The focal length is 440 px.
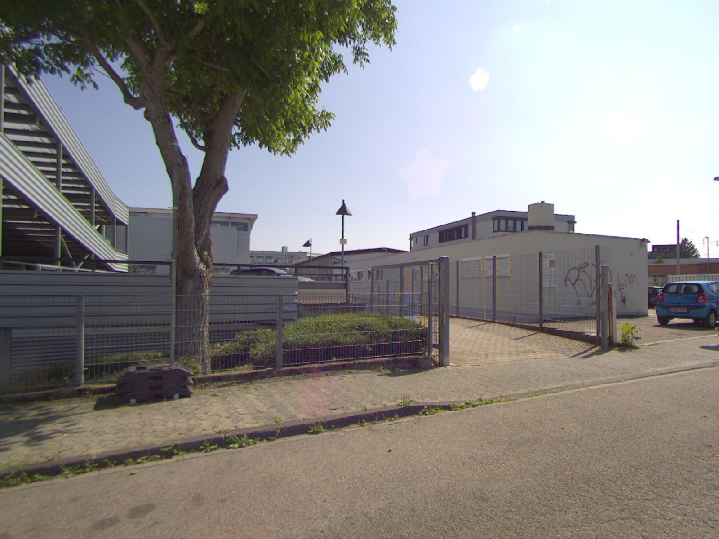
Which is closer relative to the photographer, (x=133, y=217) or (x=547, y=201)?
(x=547, y=201)

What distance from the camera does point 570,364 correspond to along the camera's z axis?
7.89m

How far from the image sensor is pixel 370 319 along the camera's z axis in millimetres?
8520

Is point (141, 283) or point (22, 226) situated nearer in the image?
point (141, 283)

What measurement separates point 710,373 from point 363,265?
3279 centimetres

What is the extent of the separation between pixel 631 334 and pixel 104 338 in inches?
468

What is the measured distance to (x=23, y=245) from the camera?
2121 cm

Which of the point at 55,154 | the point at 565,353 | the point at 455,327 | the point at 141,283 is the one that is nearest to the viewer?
the point at 565,353

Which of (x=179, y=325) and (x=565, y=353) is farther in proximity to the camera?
(x=565, y=353)

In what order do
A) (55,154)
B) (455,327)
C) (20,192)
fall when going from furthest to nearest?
(55,154) → (20,192) → (455,327)

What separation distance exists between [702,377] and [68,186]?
25779 millimetres

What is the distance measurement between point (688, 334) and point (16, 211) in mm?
20564

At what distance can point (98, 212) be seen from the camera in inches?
1108

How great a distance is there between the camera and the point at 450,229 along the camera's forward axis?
71.4m

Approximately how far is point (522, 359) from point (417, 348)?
2046 mm

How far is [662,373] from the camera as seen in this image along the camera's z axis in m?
6.86

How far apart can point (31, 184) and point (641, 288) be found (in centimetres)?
2365

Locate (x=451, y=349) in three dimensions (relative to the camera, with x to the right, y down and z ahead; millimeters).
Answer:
(1992, 1642, 9353)

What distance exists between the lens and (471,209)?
63.5 meters

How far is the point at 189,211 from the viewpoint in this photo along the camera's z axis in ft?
27.3

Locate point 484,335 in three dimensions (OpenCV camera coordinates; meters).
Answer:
(3.21, 1.63, 11.15)

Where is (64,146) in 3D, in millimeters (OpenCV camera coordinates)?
(-11524, -4654, 18251)

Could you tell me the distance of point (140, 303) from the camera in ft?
33.3
